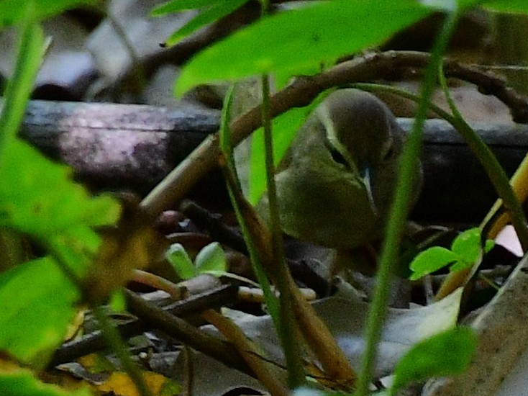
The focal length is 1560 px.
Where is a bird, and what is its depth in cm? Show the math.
Location: (342, 173)
Endpoints: (313, 242), (373, 95)
Span in the image = sqrt((373 - 313)^2 + (242 - 95)^2) = 159 px
Actual span ≈ 7.3 cm
Depth = focal length * actual span / span in the image = 1560 * 7.3 / 159 = 71.6 cm
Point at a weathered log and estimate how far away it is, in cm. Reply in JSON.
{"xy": [178, 131], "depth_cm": 68.2}
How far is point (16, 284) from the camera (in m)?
0.35
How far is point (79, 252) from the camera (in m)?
0.35
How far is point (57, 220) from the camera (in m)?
0.34
